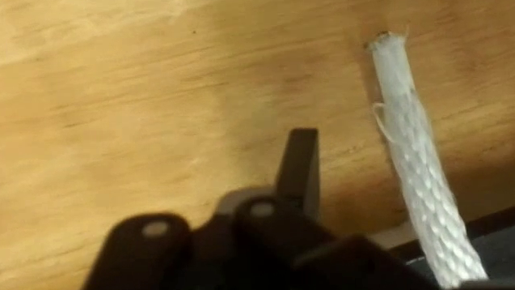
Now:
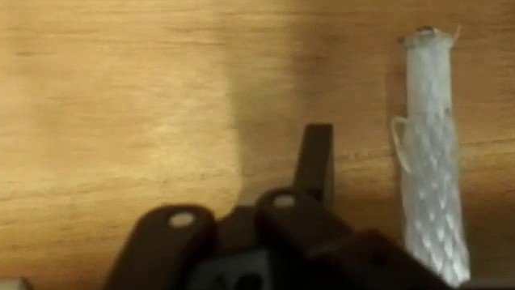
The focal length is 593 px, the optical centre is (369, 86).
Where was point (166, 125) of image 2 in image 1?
[197, 157]
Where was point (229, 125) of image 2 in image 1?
[247, 147]
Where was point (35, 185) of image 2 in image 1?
[100, 230]
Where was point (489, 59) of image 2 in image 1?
[440, 47]
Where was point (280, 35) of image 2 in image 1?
[272, 65]
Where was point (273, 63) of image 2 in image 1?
[271, 88]
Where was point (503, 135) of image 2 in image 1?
[466, 105]
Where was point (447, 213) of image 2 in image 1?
[427, 165]
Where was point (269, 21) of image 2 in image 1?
[261, 56]
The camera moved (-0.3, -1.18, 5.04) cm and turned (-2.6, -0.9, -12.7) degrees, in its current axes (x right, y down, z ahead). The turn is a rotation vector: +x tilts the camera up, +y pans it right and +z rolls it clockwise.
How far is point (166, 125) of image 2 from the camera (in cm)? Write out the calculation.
Same point in image 1: (197, 157)
Lens distortion: small
With the camera's turn undone = (197, 157) rotated by (2.6, 0.9, 12.7) degrees = (199, 92)
Shift in x = 199 - 166 = 33 px
Pixels from centre = 199 - 369 = -170 px
Depth = (focal length × move right - pixels from centre × move ahead) / shift = (593 × (-0.3) - (-170) × 5.04) / 33 = (-177.9 - (-856.8)) / 33 = 678.9 / 33 = 20.6 cm
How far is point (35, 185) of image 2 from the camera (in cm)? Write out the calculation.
Same point in image 1: (100, 230)
Lens distortion: small
With the camera's turn undone = (100, 230) rotated by (2.6, 0.9, 12.7) degrees = (91, 141)
Shift in x = 91 - 35 = 56 px
Pixels from centre = 91 - 369 = -278 px
Depth = (focal length × move right - pixels from centre × move ahead) / shift = (593 × (-0.3) - (-278) × 5.04) / 56 = (-177.9 - (-1401.12)) / 56 = 1223.22 / 56 = 21.8 cm
